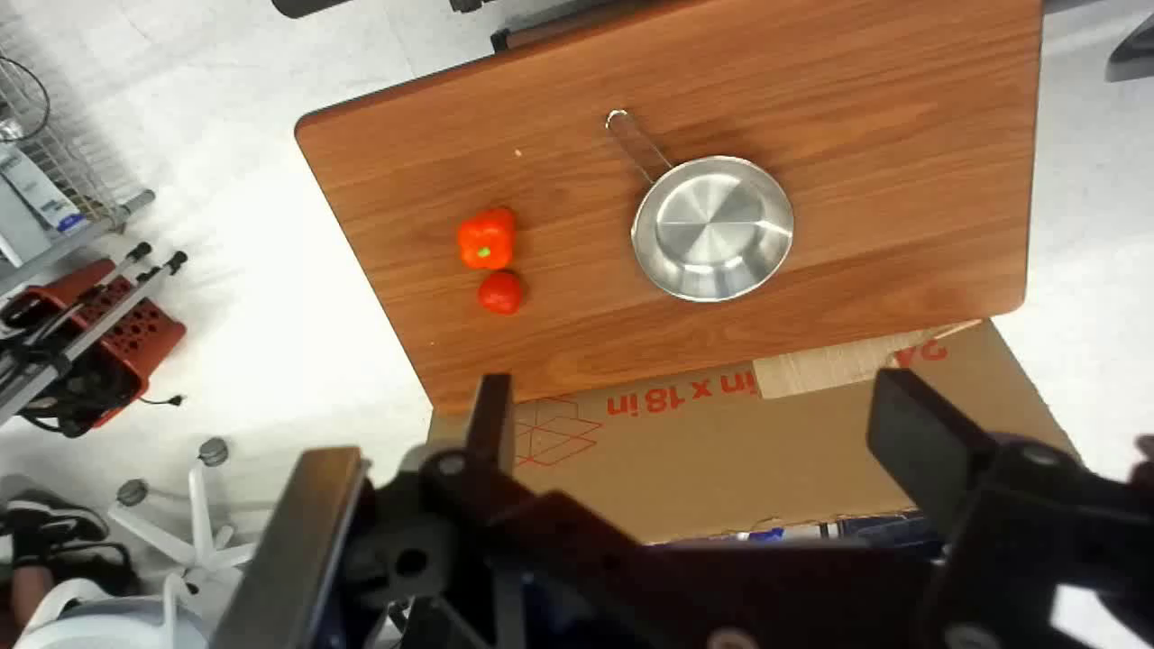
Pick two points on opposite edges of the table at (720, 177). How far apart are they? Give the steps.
Actual size ≈ 59.5 cm
Edges: (350, 244), (1035, 122)
Apparent size = √((1035 - 350)² + (244 - 122)²) = 696 px
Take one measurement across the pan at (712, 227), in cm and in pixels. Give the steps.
Actual size ≈ 12.1 cm
Edges: (656, 285), (709, 156)
Apparent size = √((709 - 656)² + (285 - 156)²) = 139 px
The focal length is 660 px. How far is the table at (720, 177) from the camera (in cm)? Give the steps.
Depth = focal length · actual size / apparent size = 660 · 59.5 / 696 = 56.4 cm
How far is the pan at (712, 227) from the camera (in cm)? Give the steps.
Depth = focal length · actual size / apparent size = 660 · 12.1 / 139 = 57.5 cm
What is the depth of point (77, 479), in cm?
199.5
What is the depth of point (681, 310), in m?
0.64
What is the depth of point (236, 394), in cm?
174.1
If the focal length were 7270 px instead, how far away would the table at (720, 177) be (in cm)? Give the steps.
Depth = focal length · actual size / apparent size = 7270 · 59.5 / 696 = 621.5 cm
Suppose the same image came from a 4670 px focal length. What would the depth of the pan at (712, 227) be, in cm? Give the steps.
Depth = focal length · actual size / apparent size = 4670 · 12.1 / 139 = 406.5 cm
